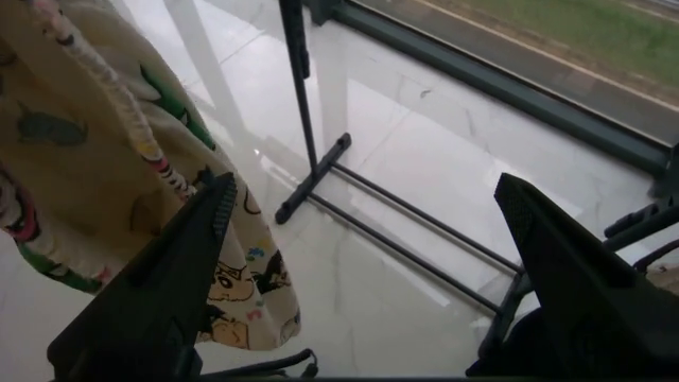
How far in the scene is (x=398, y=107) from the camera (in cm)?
138.8

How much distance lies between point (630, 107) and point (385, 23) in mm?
1001

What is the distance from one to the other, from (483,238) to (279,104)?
3.081 feet

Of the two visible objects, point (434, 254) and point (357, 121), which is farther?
point (357, 121)

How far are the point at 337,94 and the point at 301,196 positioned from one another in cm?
50.0

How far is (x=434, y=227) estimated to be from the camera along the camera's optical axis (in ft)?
3.75

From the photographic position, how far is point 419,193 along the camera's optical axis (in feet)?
3.94

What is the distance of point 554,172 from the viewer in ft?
3.99

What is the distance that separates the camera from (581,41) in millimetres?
1105

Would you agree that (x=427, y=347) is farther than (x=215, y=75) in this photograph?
No

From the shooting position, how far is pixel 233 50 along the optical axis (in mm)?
1605

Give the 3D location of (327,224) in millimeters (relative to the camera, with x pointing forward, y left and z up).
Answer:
(1178, 29, -119)

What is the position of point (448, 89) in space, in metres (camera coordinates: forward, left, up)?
(1.421, -0.468, 0.415)

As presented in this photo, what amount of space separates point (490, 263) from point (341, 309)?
1.616 feet

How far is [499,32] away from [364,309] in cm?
111.1

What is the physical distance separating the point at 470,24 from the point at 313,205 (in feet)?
3.05

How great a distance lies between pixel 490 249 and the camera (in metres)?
1.09

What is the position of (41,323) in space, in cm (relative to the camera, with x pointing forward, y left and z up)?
(102.1, 88.7, -40.5)

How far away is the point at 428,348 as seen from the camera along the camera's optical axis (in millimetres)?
977

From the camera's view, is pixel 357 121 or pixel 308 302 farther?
pixel 357 121

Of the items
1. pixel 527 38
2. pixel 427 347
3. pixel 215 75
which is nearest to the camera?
pixel 427 347

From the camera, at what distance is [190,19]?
5.677ft

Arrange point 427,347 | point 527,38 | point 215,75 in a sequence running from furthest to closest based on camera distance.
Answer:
point 215,75 > point 527,38 > point 427,347
